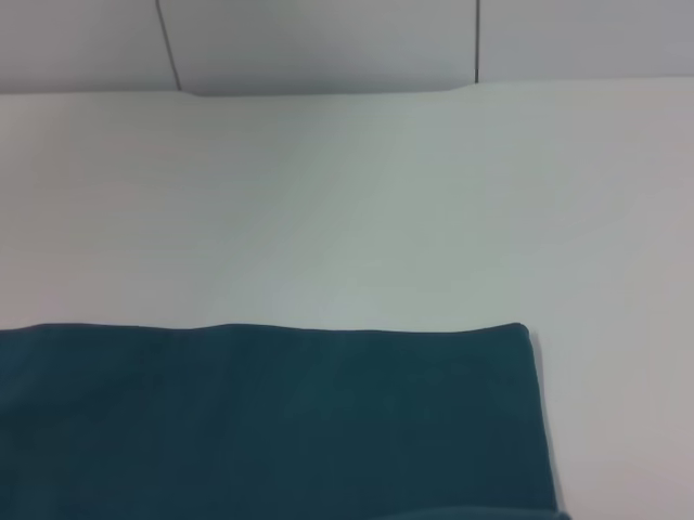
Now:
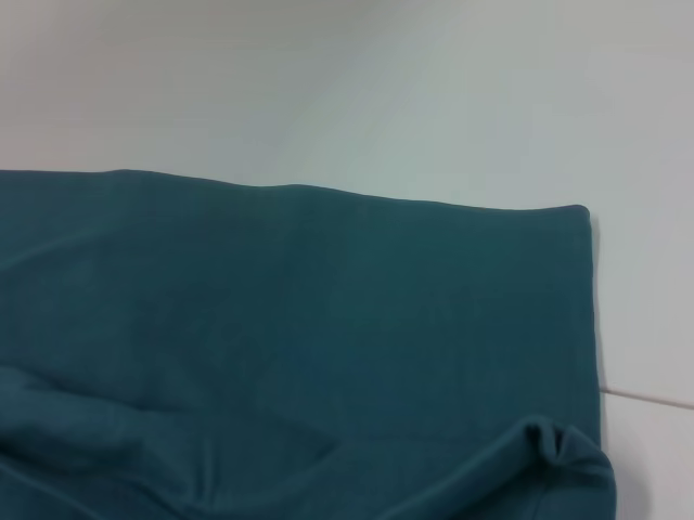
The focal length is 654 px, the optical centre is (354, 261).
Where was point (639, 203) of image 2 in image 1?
[576, 313]
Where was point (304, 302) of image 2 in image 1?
[240, 460]
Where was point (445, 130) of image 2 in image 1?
[376, 251]
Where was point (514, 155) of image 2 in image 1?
[447, 272]
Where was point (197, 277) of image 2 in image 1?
[121, 441]
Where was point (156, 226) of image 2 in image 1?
[76, 385]
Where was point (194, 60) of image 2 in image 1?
[117, 195]
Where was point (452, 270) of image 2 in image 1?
[397, 405]
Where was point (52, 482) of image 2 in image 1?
out of view
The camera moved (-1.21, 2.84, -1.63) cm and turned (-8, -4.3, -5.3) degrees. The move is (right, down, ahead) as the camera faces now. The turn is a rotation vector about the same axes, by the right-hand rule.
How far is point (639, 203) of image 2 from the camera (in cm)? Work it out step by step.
Same point in image 1: (576, 313)
Lens distortion: small
With the camera's turn undone = (576, 313) rotated by (8, 4.3, 5.3) degrees = (630, 245)
Parallax in y = 245 - 203 = 42 px
Pixels from centre = 245 - 261 = -16 px
Depth = (focal length * move down - pixels from centre * move ahead) / parallax = (654 * 2.84 - (-16) * (-1.63)) / 42 = (1857.36 - 26.08) / 42 = 1831.28 / 42 = 43.6 cm
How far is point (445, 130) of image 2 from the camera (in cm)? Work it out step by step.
Same point in image 1: (376, 251)
Lens distortion: small
With the camera's turn undone = (376, 251) rotated by (8, 4.3, 5.3) degrees = (431, 163)
Parallax in y = 163 - 130 = 33 px
Pixels from centre = 163 - 261 = -98 px
Depth = (focal length * move down - pixels from centre * move ahead) / parallax = (654 * 2.84 - (-98) * (-1.63)) / 33 = (1857.36 - 159.74) / 33 = 1697.62 / 33 = 51.4 cm
